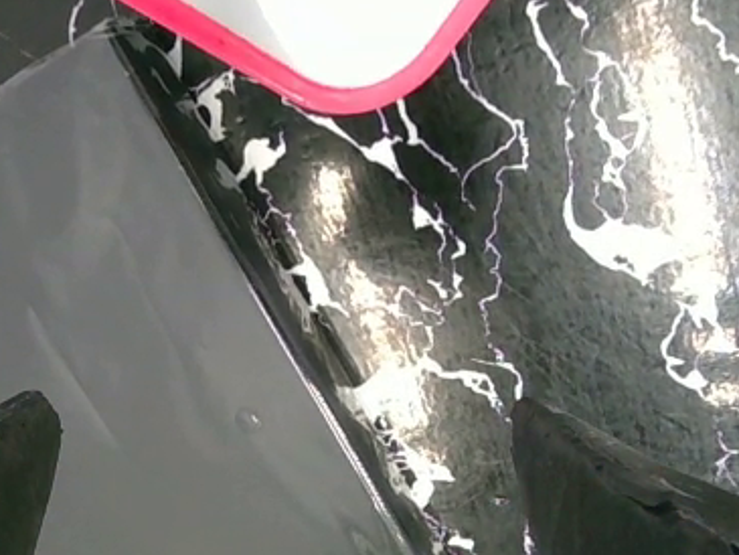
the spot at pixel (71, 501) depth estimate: 25 centimeters
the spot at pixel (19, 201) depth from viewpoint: 21 centimeters
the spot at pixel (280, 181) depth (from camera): 22 centimeters
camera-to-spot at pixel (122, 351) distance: 22 centimeters
